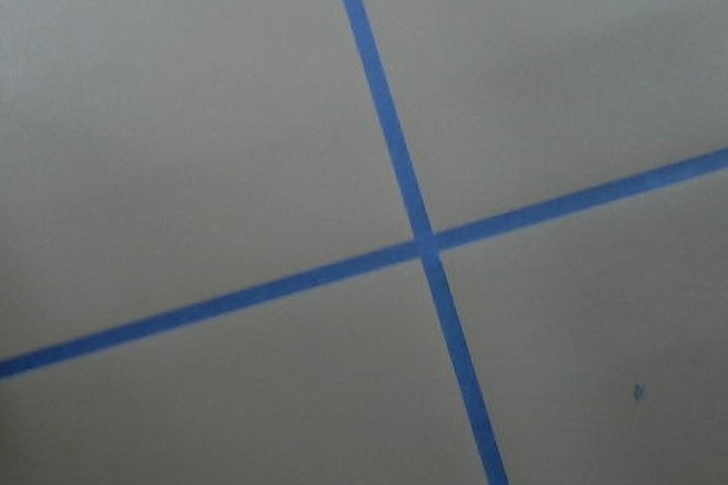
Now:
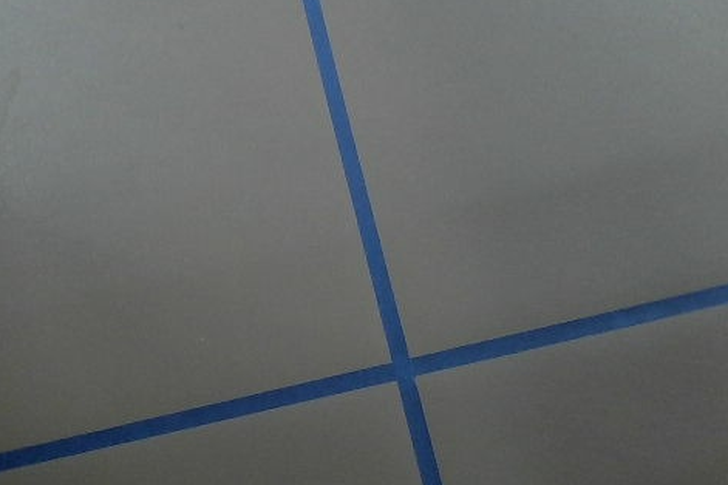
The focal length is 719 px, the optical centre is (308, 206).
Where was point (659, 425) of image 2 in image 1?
[695, 287]
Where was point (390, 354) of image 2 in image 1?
[412, 231]
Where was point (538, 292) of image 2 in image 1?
[567, 158]
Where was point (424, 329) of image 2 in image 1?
[447, 203]
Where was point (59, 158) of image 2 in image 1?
[48, 45]
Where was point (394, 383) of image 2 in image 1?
[418, 261]
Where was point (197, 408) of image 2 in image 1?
[214, 297]
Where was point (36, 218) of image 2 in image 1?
[29, 111]
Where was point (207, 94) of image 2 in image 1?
out of view
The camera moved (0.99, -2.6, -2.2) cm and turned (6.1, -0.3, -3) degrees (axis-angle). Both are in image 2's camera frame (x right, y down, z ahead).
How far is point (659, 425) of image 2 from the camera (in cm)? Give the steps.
Match in image 1: (695, 287)
Lens distortion: small
Corrected for the turn = (695, 287) rotated by (-6.1, 0.3, 3) degrees = (701, 387)
Disparity in x = 701 - 659 = 42 px
Pixels from centre = 701 - 308 = 393 px
Depth = (focal length · move right - pixels from centre · move ahead) / disparity = (719 · 0.99 - 393 · (-2.2)) / 42 = (711.81 - (-864.6)) / 42 = 1576.41 / 42 = 37.5 cm
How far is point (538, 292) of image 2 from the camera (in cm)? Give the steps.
Match in image 1: (567, 158)
Lens distortion: small
Corrected for the turn = (567, 158) rotated by (-6.1, 0.3, 3) degrees = (571, 248)
Disparity in y = 248 - 292 = -44 px
Pixels from centre = 248 - 206 = 42 px
Depth = (focal length · move down - pixels from centre · move ahead) / disparity = (719 · (-2.6) - 42 · (-2.2)) / (-44) = (-1869.4 - (-92.4)) / (-44) = -1777 / (-44) = 40.4 cm
